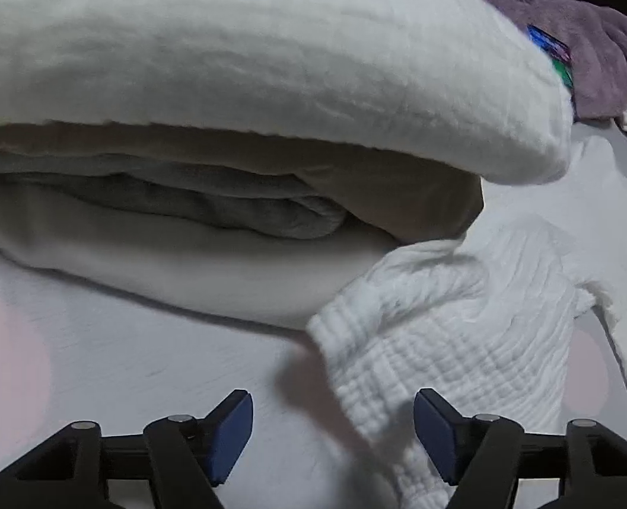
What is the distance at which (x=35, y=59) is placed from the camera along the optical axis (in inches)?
3.50

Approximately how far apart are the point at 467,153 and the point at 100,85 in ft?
0.347

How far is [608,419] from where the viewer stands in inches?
9.32

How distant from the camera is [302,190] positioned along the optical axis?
5.92 inches

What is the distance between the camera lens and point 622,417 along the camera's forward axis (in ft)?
0.798

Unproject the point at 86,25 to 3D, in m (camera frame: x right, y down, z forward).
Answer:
(-0.056, -0.057, 0.088)

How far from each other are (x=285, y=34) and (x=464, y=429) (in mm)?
104

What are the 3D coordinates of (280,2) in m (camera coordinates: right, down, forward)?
(-0.009, -0.063, 0.098)

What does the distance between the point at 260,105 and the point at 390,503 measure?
0.538 feet

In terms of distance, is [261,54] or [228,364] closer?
[261,54]

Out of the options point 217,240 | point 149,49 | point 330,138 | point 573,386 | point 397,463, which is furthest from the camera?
point 573,386

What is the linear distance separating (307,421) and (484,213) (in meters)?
0.198

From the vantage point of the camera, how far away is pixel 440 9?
0.118 meters

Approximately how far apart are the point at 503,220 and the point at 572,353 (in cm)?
10.6

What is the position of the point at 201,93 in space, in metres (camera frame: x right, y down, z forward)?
(-0.028, -0.041, 0.104)

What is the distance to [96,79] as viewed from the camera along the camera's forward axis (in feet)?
0.318

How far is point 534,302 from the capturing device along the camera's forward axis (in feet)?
0.659

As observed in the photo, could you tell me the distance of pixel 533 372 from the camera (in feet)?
0.578

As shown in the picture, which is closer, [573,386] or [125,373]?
[125,373]

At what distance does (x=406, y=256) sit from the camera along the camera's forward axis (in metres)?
0.163

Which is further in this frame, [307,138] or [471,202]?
[471,202]

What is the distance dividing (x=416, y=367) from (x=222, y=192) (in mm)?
95

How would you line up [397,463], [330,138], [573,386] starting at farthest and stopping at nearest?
[573,386] → [397,463] → [330,138]
